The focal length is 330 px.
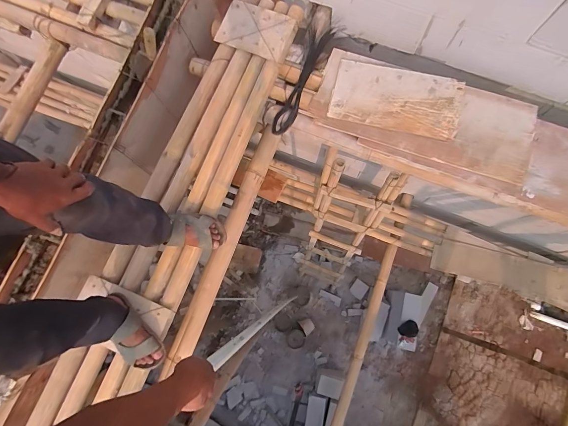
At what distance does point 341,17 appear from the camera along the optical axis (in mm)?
1259

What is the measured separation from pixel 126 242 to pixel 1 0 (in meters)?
1.247

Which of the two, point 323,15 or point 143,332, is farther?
point 323,15

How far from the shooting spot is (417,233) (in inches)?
106.48

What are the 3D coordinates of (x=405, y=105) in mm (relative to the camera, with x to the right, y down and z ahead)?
(420, -371, 1096)

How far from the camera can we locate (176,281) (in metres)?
1.037

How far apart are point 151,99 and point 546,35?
135.2 centimetres

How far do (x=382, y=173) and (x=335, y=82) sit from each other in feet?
5.866

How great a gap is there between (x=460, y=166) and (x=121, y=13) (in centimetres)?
139.0

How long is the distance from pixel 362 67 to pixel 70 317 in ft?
3.677

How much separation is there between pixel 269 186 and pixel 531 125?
194.9 cm

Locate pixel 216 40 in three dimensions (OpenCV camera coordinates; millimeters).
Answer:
(-233, -609, 1163)

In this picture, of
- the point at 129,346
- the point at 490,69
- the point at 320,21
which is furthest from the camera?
the point at 320,21

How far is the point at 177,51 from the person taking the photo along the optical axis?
4.010ft

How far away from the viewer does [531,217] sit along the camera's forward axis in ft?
7.501

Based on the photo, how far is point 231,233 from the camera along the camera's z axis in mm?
1208

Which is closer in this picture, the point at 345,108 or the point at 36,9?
the point at 345,108

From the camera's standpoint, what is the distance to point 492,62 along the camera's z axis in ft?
3.857

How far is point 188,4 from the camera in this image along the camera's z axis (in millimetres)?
1177

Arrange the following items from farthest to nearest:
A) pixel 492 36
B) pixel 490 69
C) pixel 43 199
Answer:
1. pixel 490 69
2. pixel 492 36
3. pixel 43 199

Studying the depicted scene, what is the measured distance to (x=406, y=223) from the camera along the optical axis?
272.2cm

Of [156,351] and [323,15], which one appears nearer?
[156,351]

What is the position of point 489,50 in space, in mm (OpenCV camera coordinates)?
(743, -587, 1133)
